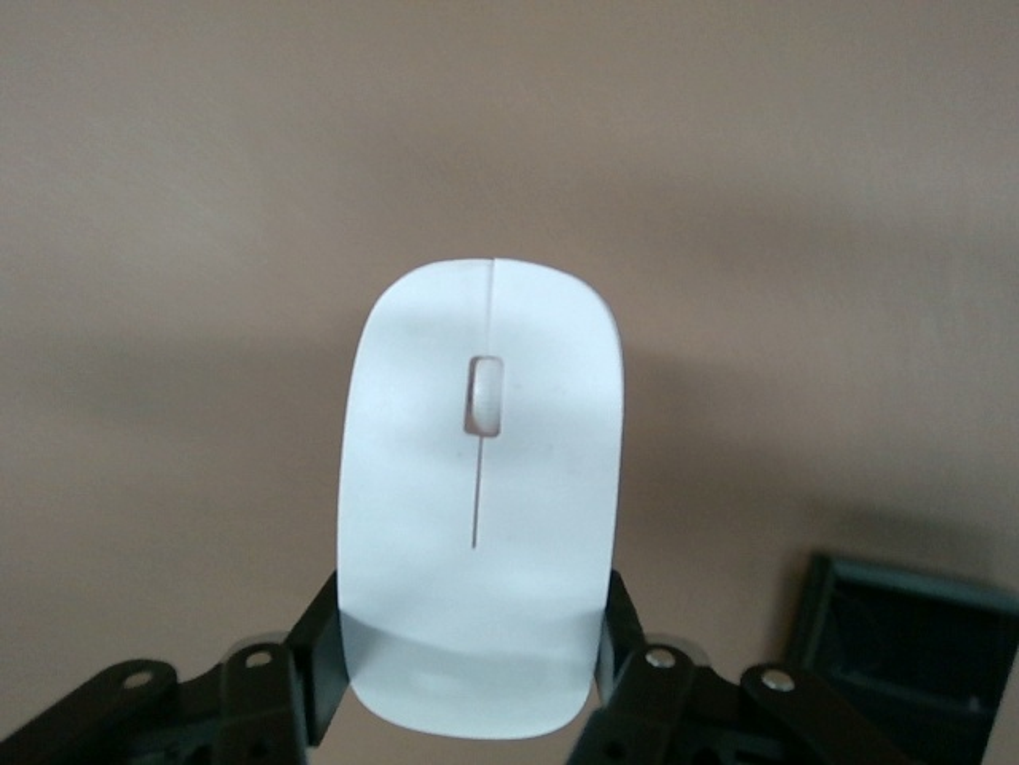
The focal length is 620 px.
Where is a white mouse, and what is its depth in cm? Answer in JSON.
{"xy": [483, 434], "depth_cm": 12.3}
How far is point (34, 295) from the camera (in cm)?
23.0
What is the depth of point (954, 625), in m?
0.21
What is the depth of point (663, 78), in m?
0.22
